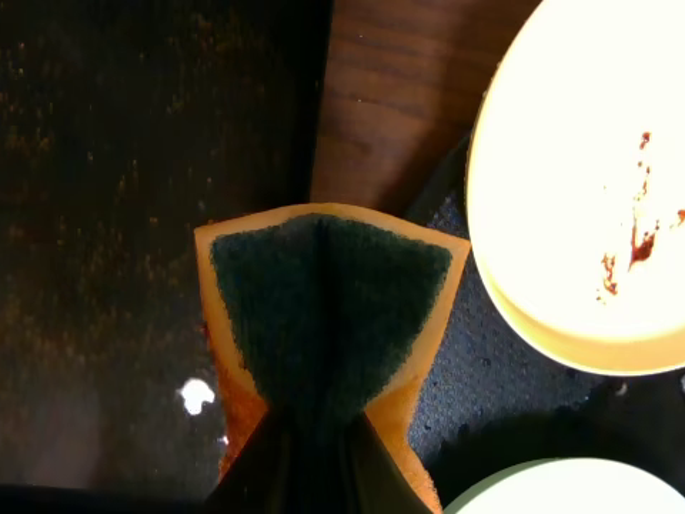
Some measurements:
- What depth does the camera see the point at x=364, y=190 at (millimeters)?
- 214 millimeters
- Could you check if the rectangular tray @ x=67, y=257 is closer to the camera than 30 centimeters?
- yes
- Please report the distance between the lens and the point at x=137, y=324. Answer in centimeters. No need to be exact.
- 21 centimeters
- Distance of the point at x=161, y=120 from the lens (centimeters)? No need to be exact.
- 20 centimeters
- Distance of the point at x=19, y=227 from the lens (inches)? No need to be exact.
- 8 inches
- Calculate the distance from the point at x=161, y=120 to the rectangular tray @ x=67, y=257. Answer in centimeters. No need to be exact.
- 7 centimeters
